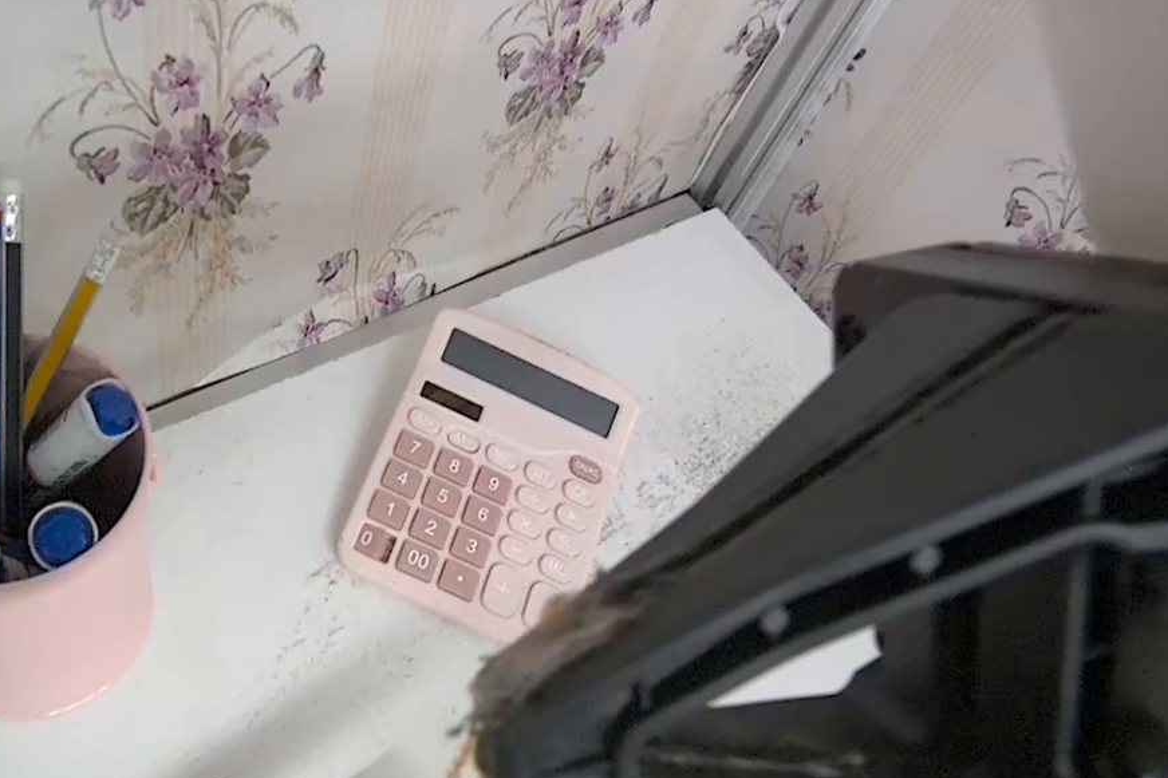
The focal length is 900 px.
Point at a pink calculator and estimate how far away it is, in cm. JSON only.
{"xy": [473, 522], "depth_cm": 44.3}
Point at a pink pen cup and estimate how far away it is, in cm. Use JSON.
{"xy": [18, 651], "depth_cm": 30.5}
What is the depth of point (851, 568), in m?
0.089
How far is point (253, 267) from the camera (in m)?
0.450
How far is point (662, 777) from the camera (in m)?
0.097
